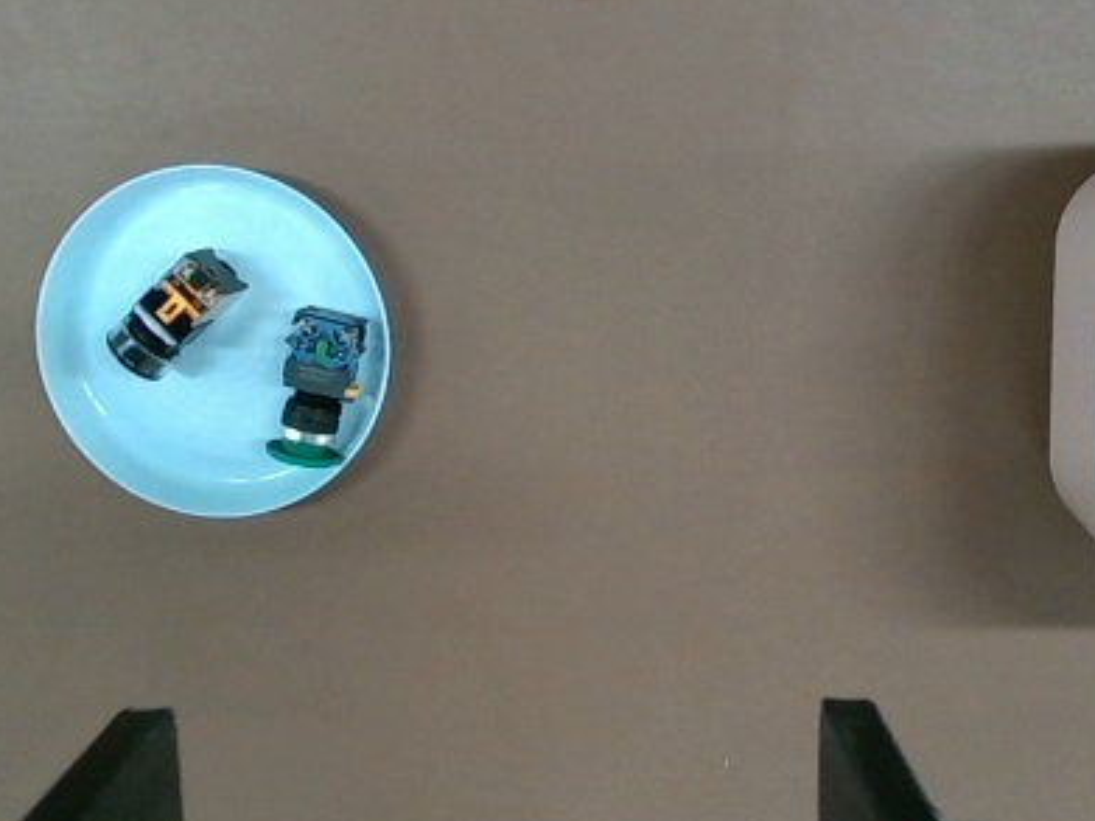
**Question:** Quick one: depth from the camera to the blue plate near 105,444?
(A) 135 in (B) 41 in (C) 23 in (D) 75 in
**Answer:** C

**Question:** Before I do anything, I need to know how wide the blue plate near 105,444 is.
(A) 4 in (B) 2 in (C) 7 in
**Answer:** C

